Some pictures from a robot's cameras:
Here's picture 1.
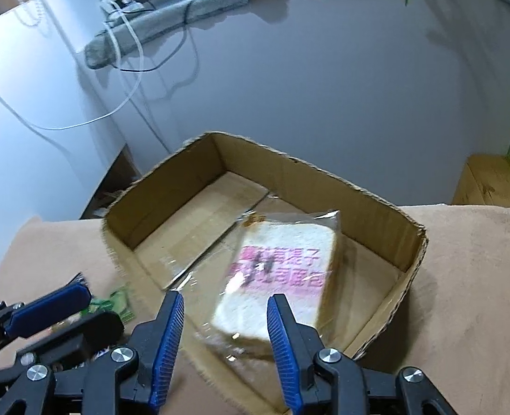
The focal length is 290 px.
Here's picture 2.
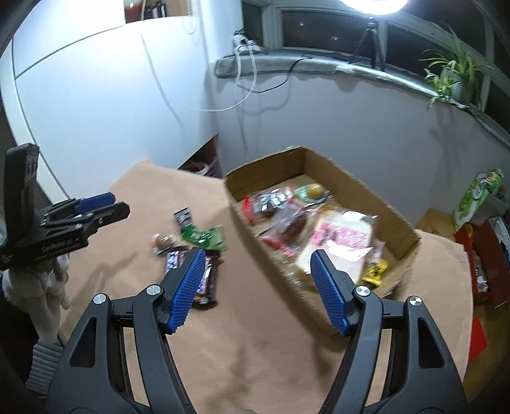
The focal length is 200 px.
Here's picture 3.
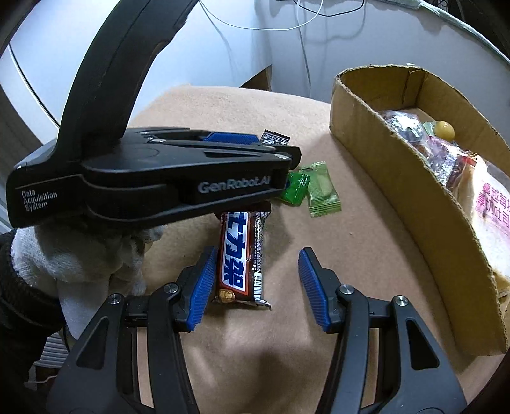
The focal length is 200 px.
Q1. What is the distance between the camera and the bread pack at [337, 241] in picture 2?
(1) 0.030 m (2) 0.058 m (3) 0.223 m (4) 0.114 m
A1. (3)

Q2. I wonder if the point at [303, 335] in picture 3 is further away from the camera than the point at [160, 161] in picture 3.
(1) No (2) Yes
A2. (2)

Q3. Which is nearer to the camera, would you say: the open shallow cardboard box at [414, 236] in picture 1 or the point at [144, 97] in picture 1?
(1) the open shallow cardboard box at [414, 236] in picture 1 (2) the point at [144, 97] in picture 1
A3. (1)

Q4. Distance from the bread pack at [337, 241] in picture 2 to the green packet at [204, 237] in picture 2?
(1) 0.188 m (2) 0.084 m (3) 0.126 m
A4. (1)

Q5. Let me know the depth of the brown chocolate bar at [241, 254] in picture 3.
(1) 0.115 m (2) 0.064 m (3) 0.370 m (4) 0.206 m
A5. (1)

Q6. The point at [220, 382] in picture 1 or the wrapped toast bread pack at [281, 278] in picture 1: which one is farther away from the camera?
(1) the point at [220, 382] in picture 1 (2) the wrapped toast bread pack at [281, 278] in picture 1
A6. (2)

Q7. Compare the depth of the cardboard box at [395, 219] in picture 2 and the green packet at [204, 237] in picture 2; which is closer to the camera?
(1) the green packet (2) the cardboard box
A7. (2)

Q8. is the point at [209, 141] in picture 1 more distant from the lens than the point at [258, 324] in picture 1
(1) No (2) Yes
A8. (2)

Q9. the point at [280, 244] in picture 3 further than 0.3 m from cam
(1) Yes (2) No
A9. (2)

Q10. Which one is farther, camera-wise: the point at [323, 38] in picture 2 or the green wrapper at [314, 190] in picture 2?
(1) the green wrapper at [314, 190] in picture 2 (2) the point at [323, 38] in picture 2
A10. (2)

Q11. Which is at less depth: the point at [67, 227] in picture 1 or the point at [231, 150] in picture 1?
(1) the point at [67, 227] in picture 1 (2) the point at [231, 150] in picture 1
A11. (2)

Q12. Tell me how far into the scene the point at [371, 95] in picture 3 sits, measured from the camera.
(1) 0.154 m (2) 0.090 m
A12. (1)

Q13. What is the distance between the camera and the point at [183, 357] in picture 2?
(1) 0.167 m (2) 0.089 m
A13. (1)

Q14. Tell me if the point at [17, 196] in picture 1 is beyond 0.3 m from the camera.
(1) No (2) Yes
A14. (2)

